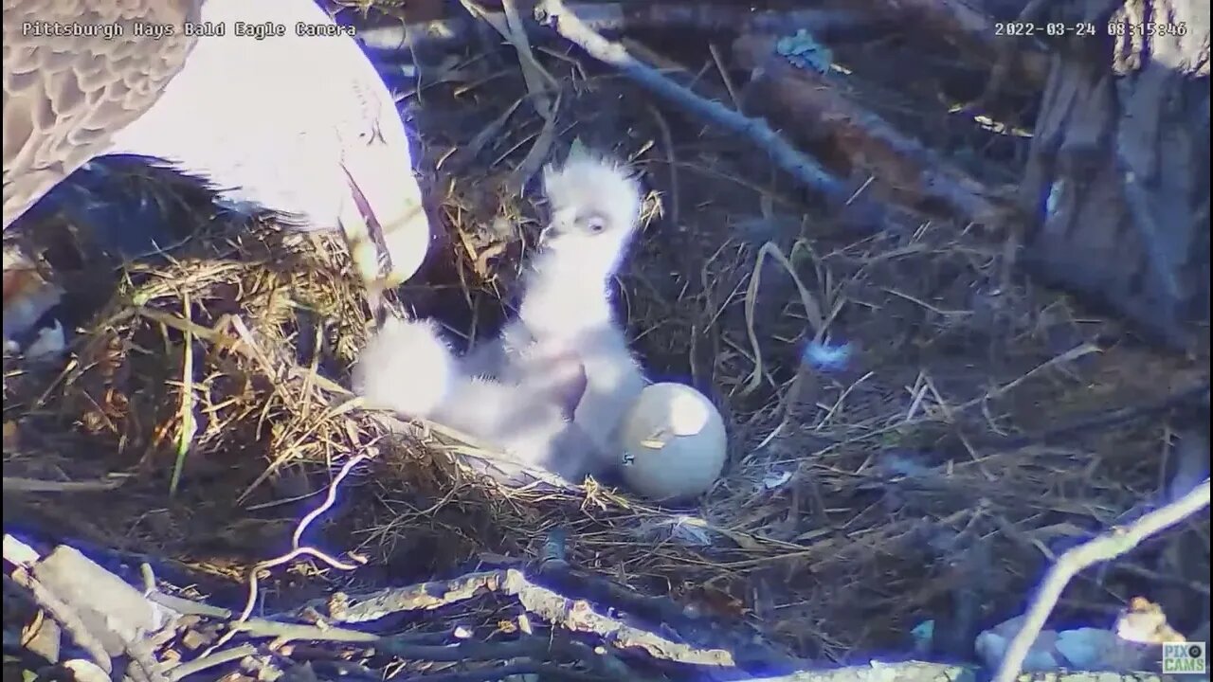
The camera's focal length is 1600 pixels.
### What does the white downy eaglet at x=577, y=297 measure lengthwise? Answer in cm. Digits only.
16.2

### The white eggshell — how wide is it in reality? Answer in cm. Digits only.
5.7

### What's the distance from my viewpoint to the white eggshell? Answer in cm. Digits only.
77.8

